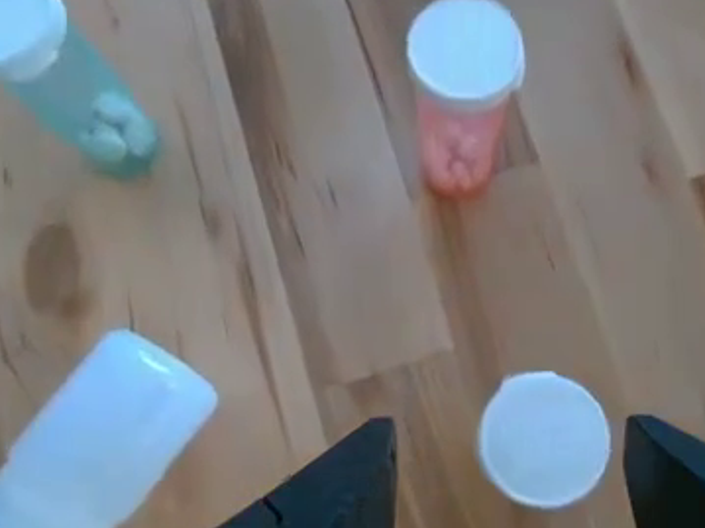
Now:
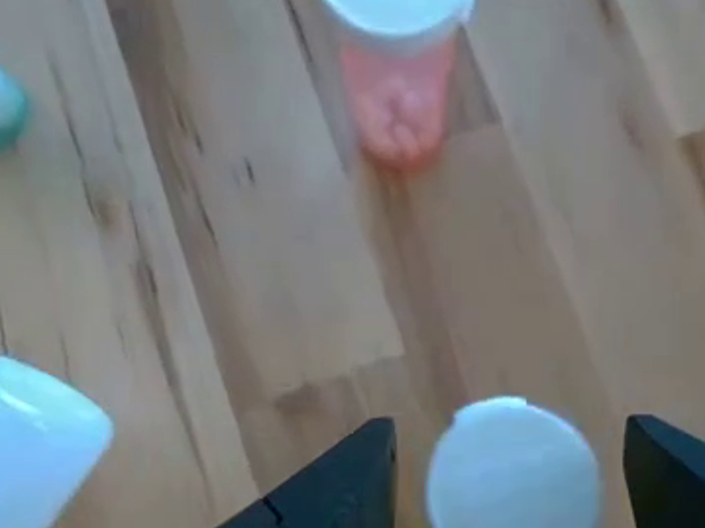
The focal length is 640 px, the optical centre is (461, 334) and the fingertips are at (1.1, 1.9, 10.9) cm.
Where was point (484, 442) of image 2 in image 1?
[525, 405]
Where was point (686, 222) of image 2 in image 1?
[694, 249]
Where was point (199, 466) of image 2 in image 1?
[283, 431]
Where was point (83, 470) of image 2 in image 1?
[191, 431]
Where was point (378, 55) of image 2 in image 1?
[446, 111]
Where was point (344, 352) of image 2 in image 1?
[404, 345]
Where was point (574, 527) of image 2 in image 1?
[589, 473]
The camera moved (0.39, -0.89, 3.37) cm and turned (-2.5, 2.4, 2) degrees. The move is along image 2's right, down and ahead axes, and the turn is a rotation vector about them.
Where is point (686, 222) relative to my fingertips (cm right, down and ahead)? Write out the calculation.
In image 1: (694, 249)
Lens distortion: small
With the camera's turn undone = (694, 249) rotated by (2.5, -2.4, -2) degrees = (662, 214)
Parallax in x = 662 - 686 = -24 px
Pixels from centre = 662 - 461 = 201 px
Depth = (focal length × move right - pixels from centre × move ahead) / parallax = (640 × 0.39 - 201 × 3.37) / (-24) = (249.6 - 677.37) / (-24) = -427.77 / (-24) = 17.8 cm
Right of the camera = (x - centre x) × depth / focal length = (686 - 461) × 17.8 / 640 = 6.3 cm
Down from the camera = (y - centre y) × depth / focal length = (222 - 334) × 17.8 / 640 = -3.1 cm
From the fingertips = (right, down, depth) - fingertips = (6.3, -3.1, 17.8) - (1.1, 1.9, 10.9) = (5.2, -5.0, 6.9) cm
Between the fingers? no
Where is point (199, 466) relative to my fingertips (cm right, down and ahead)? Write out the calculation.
In image 1: (283, 431)
Lens distortion: small
With the camera's turn undone = (283, 431) rotated by (2.5, -2.4, -2) degrees = (258, 410)
Parallax in x = 258 - 199 = 59 px
Pixels from centre = 258 - 461 = -203 px
Depth = (focal length × move right - pixels from centre × move ahead) / parallax = (640 × 0.39 - (-203) × 3.37) / 59 = (249.6 - (-684.11)) / 59 = 933.71 / 59 = 15.8 cm
Right of the camera = (x - centre x) × depth / focal length = (199 - 461) × 15.8 / 640 = -6.5 cm
Down from the camera = (y - centre y) × depth / focal length = (466 - 334) × 15.8 / 640 = 3.3 cm
From the fingertips = (right, down, depth) - fingertips = (-6.5, 3.3, 15.8) - (1.1, 1.9, 10.9) = (-7.6, 1.4, 4.9) cm
Between the fingers? no
